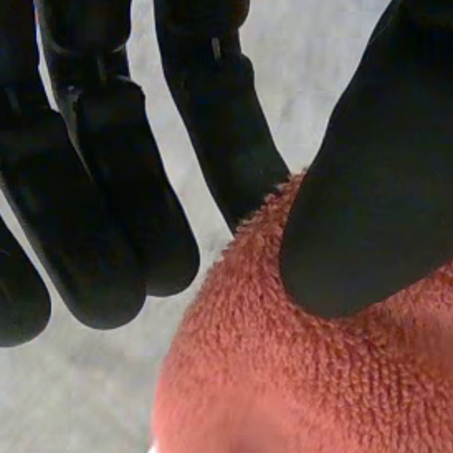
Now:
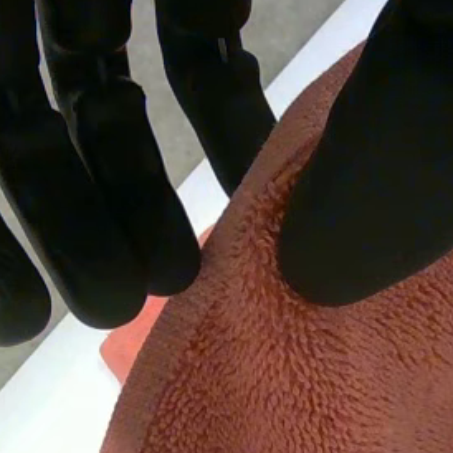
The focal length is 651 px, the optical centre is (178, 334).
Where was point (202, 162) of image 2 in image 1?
out of view
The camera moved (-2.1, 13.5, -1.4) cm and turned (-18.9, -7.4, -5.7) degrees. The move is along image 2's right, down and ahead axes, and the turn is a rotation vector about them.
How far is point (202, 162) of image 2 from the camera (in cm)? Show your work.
In image 1: out of view, so can't triangulate
Depth by eye ≈ 65.0 cm
